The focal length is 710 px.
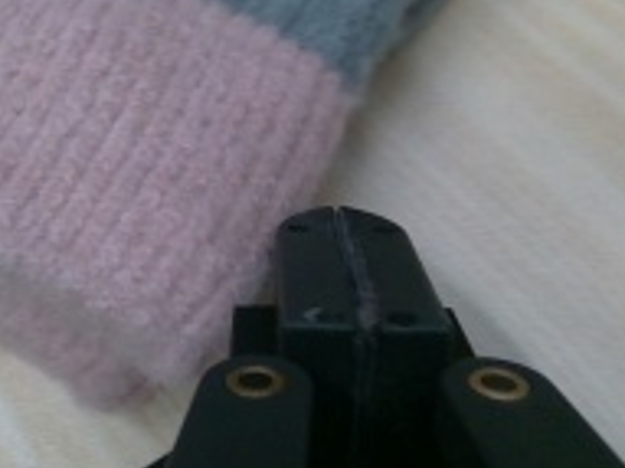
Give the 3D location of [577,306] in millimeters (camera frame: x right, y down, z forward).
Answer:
(46, 13, 128)

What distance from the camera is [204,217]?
10.5 centimetres

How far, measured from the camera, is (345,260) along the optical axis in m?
0.089

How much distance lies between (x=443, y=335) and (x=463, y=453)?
13 millimetres

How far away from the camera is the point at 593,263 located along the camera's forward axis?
131 mm

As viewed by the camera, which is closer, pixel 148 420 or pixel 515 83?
pixel 148 420

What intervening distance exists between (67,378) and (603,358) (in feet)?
0.302

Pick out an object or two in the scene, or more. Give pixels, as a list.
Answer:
- mittens (96, 116)

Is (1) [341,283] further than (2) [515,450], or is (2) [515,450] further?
(1) [341,283]

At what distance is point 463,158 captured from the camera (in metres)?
0.137

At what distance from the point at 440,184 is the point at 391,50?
30mm

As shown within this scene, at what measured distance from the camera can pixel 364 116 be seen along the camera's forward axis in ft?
0.456

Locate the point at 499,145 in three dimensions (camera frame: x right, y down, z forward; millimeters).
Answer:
(35, -17, 138)

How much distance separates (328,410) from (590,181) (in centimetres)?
8.2

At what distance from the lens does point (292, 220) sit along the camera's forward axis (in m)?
0.099

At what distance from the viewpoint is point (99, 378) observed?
0.385 feet

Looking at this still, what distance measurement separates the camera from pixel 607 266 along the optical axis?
0.131 meters

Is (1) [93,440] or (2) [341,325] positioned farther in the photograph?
(1) [93,440]
